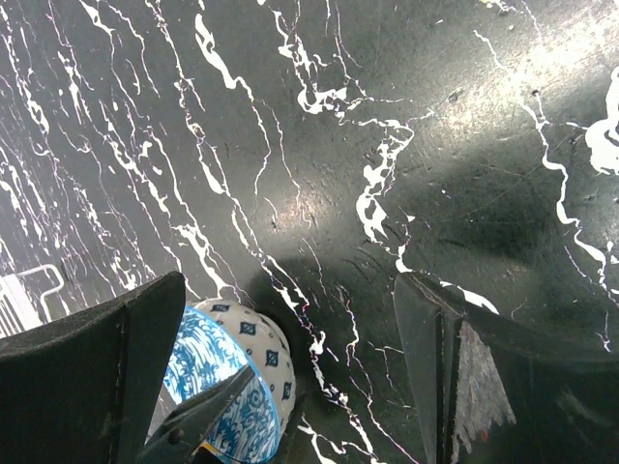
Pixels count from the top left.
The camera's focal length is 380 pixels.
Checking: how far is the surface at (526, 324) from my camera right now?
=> 18.0 centimetres
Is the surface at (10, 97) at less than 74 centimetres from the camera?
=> Yes
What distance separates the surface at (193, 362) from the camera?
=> 29.0 centimetres
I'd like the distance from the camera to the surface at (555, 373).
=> 5.7 centimetres
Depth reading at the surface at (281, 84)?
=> 21.9 centimetres
